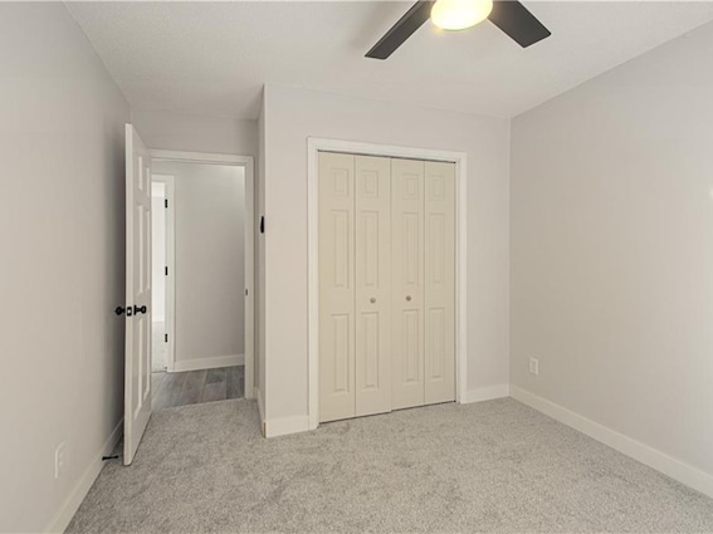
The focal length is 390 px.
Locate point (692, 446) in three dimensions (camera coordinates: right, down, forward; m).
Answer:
(1.77, 0.95, 2.00)

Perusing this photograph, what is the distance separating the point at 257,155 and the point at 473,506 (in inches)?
117

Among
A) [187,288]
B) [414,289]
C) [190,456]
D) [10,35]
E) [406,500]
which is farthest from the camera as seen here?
[187,288]

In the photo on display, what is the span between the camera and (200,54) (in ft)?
7.53

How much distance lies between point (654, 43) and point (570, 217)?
1.09 metres

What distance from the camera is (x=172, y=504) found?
1.96 m

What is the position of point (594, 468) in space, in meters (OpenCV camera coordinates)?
(1.35, 1.14, 2.18)

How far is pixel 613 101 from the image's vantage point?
2397 mm

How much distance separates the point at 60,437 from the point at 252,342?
1759mm

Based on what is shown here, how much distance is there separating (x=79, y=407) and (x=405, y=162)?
2.53m

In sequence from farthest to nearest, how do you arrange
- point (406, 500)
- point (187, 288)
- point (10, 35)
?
point (187, 288)
point (406, 500)
point (10, 35)

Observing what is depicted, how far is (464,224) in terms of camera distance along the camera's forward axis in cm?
318

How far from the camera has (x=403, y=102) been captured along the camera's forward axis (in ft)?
9.75

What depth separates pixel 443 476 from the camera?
2.13m

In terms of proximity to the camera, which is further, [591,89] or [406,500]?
[591,89]

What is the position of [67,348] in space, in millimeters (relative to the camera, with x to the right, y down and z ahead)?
(-1320, 374, 1866)

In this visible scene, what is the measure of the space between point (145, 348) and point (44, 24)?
197cm

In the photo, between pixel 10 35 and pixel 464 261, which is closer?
pixel 10 35

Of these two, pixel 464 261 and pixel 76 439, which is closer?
pixel 76 439

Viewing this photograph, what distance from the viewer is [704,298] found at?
1940 mm

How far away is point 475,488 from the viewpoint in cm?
202

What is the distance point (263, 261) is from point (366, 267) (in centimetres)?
75

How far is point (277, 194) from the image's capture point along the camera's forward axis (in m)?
2.71
